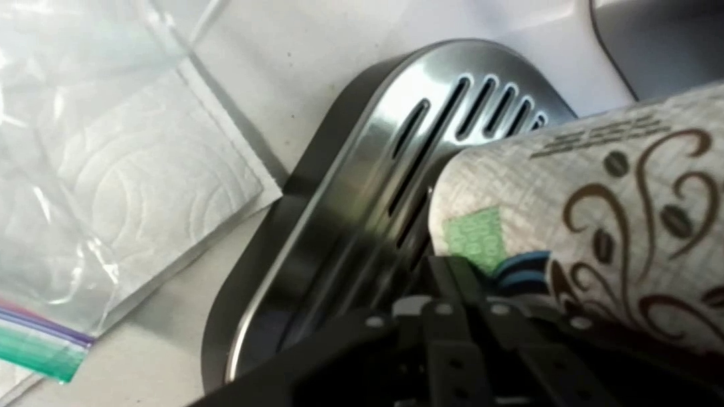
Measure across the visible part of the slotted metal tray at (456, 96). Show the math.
Physical size ≈ 17.1 cm
Opposite edges: (203, 369), (510, 50)
Apparent size = √((510 - 203)² + (369 - 50)²) = 443 px
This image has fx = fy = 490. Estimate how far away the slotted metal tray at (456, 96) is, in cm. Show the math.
Distance = focal length · physical size / apparent size = 490 · 17.1 / 443 = 18.9 cm
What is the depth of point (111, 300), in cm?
15.1
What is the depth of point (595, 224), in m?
0.116
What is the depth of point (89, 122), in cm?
16.1
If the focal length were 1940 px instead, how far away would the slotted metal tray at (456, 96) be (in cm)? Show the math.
Distance = focal length · physical size / apparent size = 1940 · 17.1 / 443 = 74.9 cm
